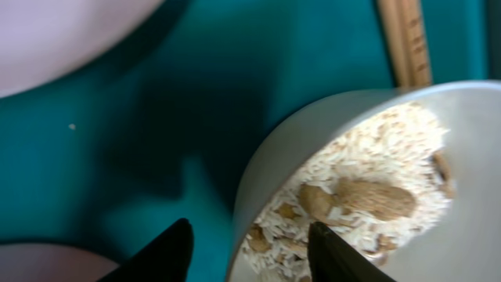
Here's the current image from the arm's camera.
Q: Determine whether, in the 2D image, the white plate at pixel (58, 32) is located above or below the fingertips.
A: above
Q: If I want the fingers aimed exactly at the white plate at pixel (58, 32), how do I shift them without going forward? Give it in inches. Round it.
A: left by 2; up by 3
